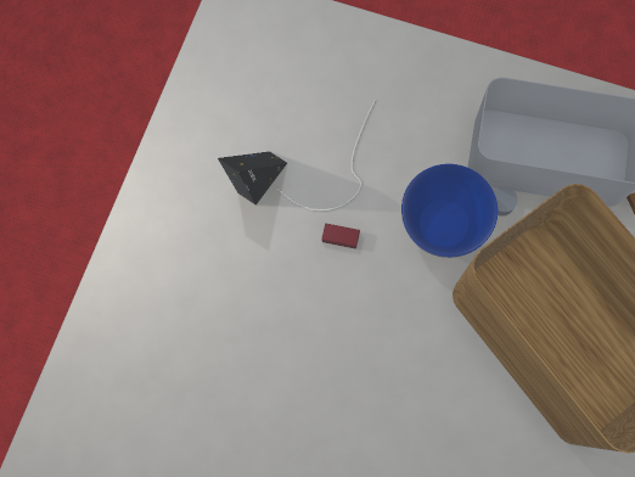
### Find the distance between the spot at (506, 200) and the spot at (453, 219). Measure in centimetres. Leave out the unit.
10.4

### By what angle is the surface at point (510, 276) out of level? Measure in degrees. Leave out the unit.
0

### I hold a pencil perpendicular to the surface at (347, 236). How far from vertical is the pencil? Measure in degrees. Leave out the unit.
1

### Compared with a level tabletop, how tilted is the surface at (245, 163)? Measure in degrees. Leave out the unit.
59

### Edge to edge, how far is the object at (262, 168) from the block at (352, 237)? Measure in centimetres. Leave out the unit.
13.3

